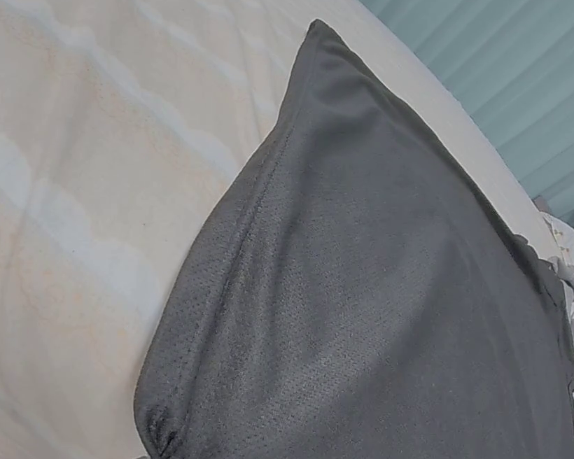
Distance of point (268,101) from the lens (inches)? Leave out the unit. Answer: 8.9
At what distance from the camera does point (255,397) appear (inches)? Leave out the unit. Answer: 4.8
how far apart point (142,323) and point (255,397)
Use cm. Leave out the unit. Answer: 4.9
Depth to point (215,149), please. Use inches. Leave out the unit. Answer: 6.5
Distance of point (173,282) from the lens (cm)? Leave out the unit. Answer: 11.4
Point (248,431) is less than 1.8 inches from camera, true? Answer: no
